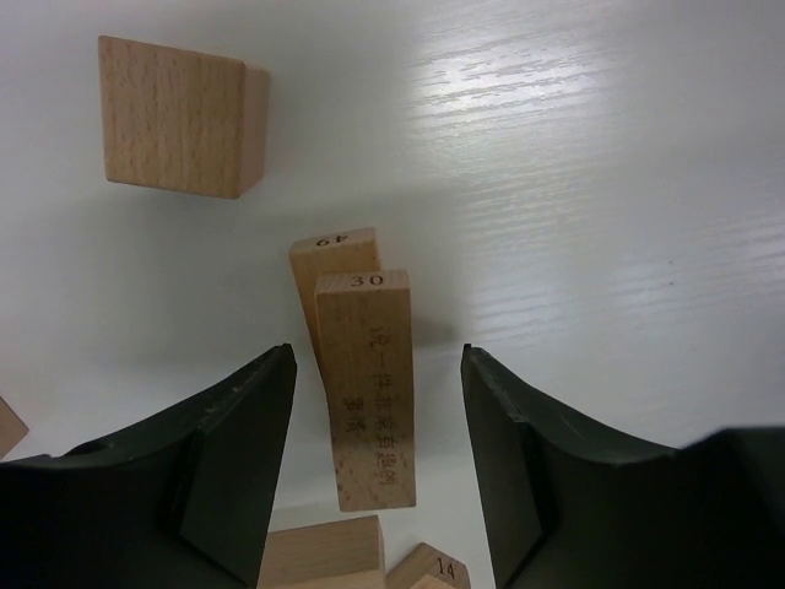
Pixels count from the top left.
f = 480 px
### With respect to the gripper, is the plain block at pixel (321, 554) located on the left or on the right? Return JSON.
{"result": "left"}

